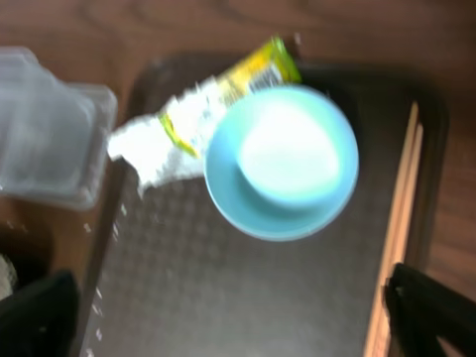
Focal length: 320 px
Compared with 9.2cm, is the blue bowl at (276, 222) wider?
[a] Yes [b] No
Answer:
[a] Yes
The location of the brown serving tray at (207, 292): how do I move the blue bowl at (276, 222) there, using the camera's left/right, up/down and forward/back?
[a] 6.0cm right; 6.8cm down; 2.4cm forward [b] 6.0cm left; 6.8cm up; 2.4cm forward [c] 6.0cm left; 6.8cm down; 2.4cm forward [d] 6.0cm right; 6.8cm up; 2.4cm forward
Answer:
[c] 6.0cm left; 6.8cm down; 2.4cm forward
